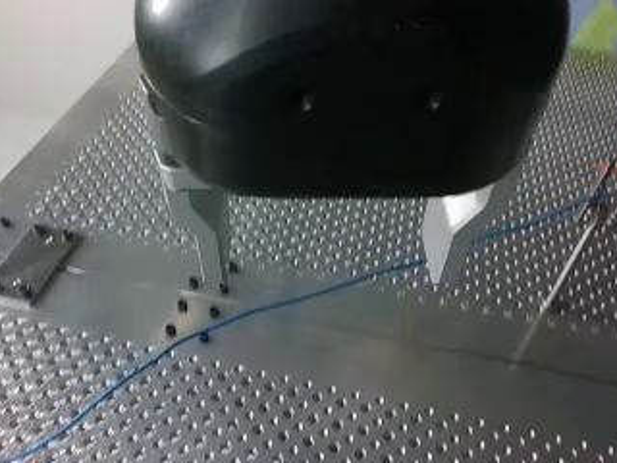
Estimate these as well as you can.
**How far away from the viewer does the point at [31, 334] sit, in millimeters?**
It's about 496 mm away.

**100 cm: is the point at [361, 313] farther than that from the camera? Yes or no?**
no

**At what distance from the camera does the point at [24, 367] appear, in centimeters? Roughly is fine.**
It's roughly 47 cm from the lens.

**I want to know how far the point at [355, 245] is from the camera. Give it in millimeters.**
Approximately 614 mm.

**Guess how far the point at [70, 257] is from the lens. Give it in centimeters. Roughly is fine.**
The depth is 57 cm.

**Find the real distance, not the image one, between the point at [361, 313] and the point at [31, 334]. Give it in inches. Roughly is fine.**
12 in or so.

